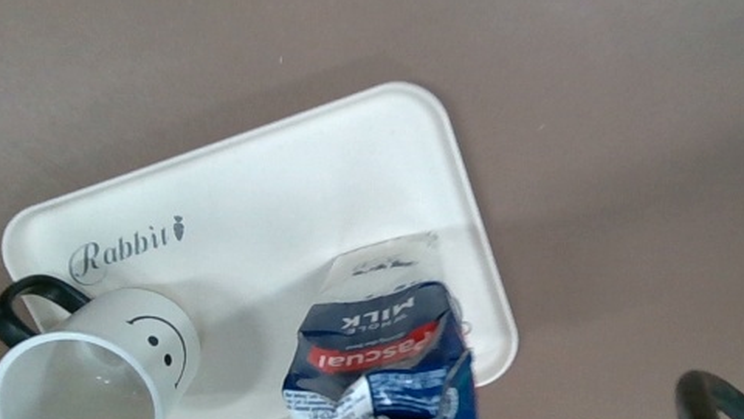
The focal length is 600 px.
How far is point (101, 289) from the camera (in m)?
0.400
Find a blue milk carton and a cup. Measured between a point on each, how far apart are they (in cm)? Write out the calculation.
Blue milk carton: pixel (377, 387), depth: about 22.2 cm
Cup: pixel (84, 391), depth: about 38.8 cm
Difference in the image plane: about 21.4 cm
Depth difference = 38.8 - 22.2 = 16.6 cm
Total distance = sqrt(difference in the image plane^2 + depth difference^2) = sqrt(21.4^2 + 16.6^2) = 27.1 cm
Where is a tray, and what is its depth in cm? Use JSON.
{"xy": [233, 225], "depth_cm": 39.6}
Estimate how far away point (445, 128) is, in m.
0.386
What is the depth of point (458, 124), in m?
0.394
